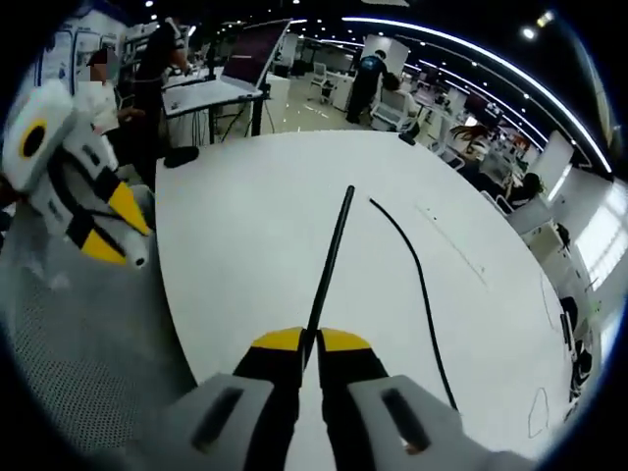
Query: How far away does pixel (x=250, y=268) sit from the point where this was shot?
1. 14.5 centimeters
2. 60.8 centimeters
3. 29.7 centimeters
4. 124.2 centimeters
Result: 3
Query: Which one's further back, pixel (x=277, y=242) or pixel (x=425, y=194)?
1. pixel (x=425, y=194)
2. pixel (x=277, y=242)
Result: 1
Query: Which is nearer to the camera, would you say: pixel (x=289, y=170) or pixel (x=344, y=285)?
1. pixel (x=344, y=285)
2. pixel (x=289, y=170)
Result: 1
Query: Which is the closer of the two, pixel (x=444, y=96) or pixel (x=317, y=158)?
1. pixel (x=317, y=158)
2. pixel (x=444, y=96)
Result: 1
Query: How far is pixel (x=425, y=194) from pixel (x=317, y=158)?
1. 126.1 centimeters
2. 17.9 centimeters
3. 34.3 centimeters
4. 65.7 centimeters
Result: 3
